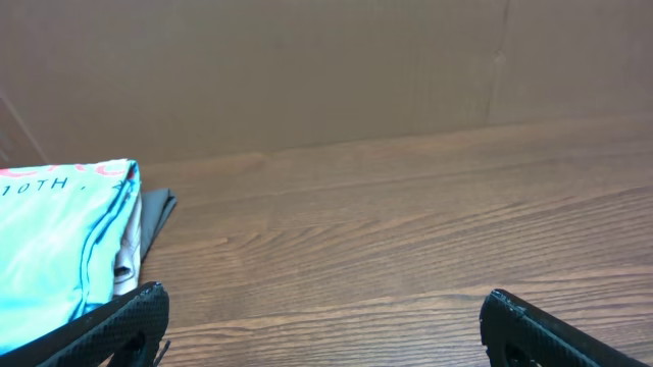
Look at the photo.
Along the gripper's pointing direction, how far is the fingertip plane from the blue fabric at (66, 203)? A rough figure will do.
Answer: Ignoring sideways offset, the blue fabric at (66, 203) is ahead of the fingertips along the approach axis by 21 cm.
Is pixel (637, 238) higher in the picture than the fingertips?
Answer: Yes.
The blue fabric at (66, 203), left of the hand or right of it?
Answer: Relative to my fingers, the blue fabric at (66, 203) is on my left.
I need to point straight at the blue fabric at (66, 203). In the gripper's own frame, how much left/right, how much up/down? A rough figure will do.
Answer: Aligning the claw with the blue fabric at (66, 203) in the gripper frame takes 26 cm left and 9 cm down.
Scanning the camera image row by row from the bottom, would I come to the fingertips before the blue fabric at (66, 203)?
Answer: Yes.
